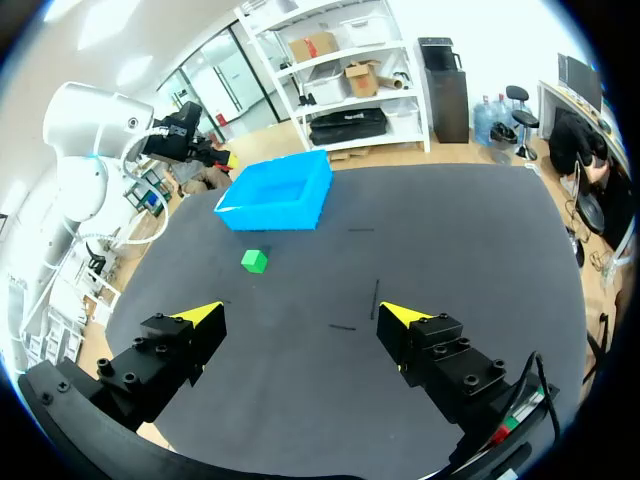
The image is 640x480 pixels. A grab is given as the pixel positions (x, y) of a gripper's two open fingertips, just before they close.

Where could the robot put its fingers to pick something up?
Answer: [[249, 279], [264, 250]]

